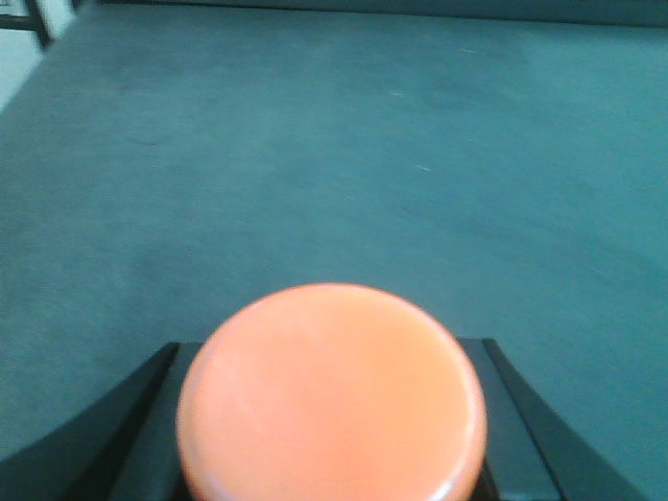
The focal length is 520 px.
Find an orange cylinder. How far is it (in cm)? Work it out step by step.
Location: (330, 394)
Edges: (182, 392), (481, 392)
Size in pixels = 481 - 182 = 299 px
True size ≈ 5.0 cm
Distance = focal length · true size / size in pixels = 520 · 5.0 / 299 = 8.7 cm
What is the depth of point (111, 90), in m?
0.564
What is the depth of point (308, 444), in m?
0.077
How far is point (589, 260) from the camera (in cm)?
41.5
